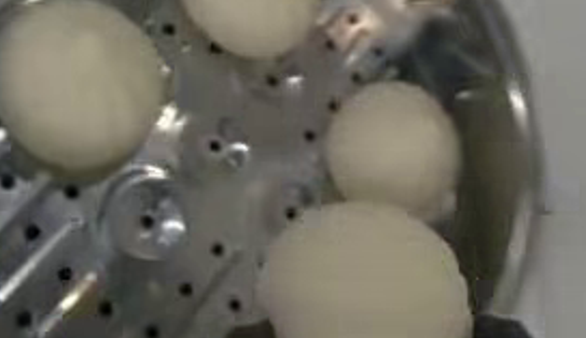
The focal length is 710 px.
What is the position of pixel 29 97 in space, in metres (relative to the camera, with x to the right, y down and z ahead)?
(-0.108, -0.029, 0.300)

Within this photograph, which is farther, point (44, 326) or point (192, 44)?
point (192, 44)

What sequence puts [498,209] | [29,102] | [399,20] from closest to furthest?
[29,102], [498,209], [399,20]

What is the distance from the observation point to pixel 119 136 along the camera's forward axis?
316mm

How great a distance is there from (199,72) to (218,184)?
0.194ft

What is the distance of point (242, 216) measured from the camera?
35.3 centimetres

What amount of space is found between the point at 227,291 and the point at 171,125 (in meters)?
0.085

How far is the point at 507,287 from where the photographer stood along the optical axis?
0.320 metres

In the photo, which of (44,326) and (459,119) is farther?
(459,119)

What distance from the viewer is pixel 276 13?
34.7cm

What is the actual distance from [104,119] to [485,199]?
18.5 centimetres

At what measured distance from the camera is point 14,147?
32.2 centimetres

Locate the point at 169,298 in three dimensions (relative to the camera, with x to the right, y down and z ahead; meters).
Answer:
(-0.056, 0.059, 0.330)

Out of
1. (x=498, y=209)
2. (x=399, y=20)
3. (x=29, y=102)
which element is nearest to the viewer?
(x=29, y=102)

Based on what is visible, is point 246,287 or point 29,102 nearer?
point 29,102

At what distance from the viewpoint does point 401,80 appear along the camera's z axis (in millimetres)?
384

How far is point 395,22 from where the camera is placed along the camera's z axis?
0.386 m

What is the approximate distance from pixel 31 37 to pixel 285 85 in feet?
0.428

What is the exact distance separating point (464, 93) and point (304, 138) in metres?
0.087

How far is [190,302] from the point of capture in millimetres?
333

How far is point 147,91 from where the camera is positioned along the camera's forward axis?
32.2 centimetres

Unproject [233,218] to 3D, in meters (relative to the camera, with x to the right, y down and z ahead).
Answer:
(-0.028, 0.024, 0.352)
